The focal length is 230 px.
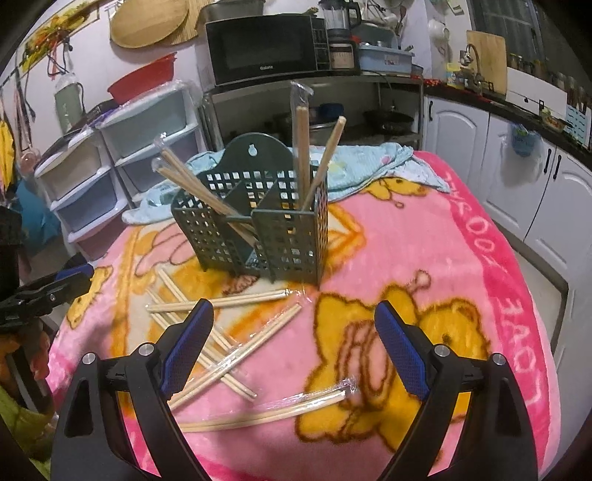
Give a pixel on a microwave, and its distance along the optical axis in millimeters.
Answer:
[263,48], 561 millimeters

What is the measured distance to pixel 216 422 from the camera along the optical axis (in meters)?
0.153

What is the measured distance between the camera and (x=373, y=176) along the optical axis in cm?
43.3

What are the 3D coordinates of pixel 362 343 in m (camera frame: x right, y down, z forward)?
(0.069, 0.101, 0.204)

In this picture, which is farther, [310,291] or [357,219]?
[357,219]

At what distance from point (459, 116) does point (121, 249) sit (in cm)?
152.4

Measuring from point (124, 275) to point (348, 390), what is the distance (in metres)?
0.399

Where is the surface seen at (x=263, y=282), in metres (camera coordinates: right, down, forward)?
(-0.038, 0.049, 0.282)

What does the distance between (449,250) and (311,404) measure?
10.54 inches

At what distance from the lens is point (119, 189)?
67.6cm

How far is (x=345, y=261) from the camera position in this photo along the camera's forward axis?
0.289 meters

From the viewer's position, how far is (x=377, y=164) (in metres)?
0.448

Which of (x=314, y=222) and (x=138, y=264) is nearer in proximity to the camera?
(x=314, y=222)

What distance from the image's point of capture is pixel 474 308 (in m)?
0.199

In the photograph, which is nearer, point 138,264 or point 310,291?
point 310,291

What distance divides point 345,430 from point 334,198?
34.9 cm

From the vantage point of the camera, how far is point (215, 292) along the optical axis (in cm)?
27.7

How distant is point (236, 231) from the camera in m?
0.249
